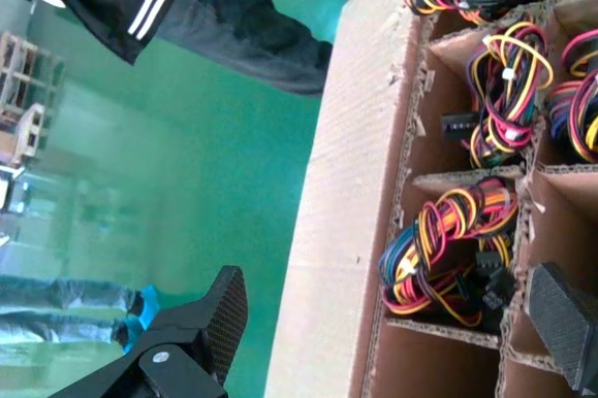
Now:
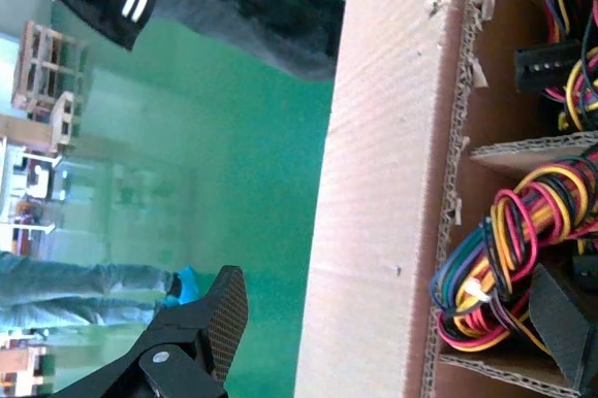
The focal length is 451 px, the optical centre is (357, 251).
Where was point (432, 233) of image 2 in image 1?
[382, 233]
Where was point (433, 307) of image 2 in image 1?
[380, 284]
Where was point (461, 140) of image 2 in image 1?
[405, 171]
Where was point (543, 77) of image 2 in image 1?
[458, 133]
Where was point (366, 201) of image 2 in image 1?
[336, 212]
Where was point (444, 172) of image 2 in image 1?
[393, 192]
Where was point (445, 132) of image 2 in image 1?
[395, 164]
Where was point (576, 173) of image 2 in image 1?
[471, 194]
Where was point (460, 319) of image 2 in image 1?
[397, 289]
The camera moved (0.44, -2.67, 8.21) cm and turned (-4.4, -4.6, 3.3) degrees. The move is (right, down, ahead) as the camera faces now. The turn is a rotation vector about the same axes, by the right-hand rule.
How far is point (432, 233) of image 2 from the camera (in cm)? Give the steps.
Same point in image 1: (382, 233)
Lens distortion: small
Corrected for the turn = (382, 233) rotated by (4.4, 4.6, -3.3) degrees = (417, 195)
Disparity in y = 195 - 233 = -38 px
Pixels from centre = 195 - 251 = -56 px
Depth = (focal length * move down - pixels from centre * move ahead) / disparity = (451 * (-2.67) - (-56) * 8.21) / (-38) = (-1204.17 - (-459.76)) / (-38) = -744.41 / (-38) = 19.6 cm
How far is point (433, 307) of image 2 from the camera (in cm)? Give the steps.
Same point in image 1: (380, 284)
Lens distortion: small
Corrected for the turn = (380, 284) rotated by (4.4, 4.6, -3.3) degrees = (417, 247)
Disparity in y = 247 - 307 = -60 px
Pixels from centre = 247 - 251 = -4 px
Depth = (focal length * move down - pixels from centre * move ahead) / disparity = (451 * (-2.67) - (-4) * 8.21) / (-60) = (-1204.17 - (-32.84)) / (-60) = -1171.33 / (-60) = 19.5 cm
